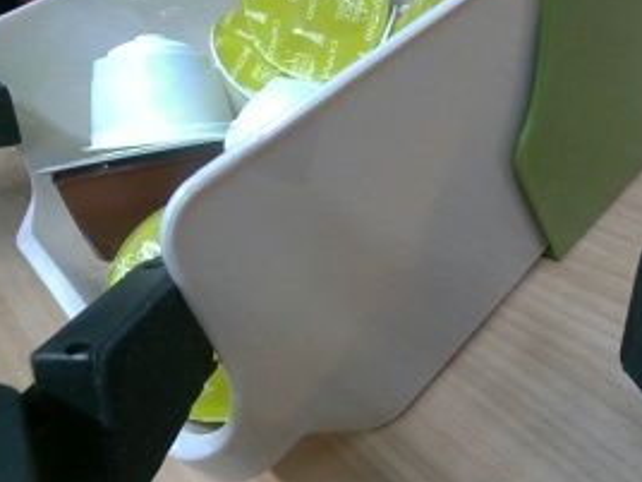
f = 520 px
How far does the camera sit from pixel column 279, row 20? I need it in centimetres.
~17.8 centimetres

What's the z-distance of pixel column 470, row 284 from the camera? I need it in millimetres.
~153 millimetres

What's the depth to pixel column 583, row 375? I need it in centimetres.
~15.5 centimetres

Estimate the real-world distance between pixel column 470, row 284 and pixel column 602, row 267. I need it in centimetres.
~6.4 centimetres

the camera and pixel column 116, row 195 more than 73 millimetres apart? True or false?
True

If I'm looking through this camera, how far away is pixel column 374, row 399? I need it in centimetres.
~14.4 centimetres

